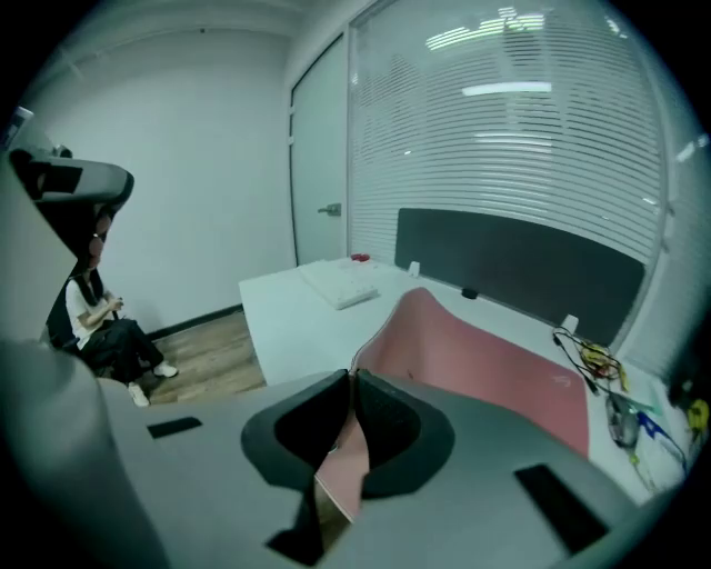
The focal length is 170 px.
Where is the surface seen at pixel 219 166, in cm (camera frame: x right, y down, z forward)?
(-119.7, -105.8, 103.7)

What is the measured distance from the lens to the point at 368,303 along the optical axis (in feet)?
1.422

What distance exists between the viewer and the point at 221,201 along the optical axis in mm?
1170

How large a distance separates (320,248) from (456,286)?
0.996 meters

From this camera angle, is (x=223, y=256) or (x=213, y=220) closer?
(x=213, y=220)

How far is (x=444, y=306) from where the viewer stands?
422 mm

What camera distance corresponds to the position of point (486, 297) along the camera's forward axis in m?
0.436

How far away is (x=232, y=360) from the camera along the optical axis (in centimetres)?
104.9

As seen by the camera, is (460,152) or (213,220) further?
(213,220)

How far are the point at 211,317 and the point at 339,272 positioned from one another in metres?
1.735

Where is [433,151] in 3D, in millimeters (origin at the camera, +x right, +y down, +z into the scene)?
(270, -467, 457)

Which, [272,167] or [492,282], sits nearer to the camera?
[492,282]

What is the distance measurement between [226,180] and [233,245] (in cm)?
60.0

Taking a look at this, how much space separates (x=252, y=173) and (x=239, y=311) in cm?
141.2

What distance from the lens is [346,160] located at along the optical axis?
75.5 cm

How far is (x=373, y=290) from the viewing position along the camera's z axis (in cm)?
44.9

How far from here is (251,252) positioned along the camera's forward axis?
1.494 m
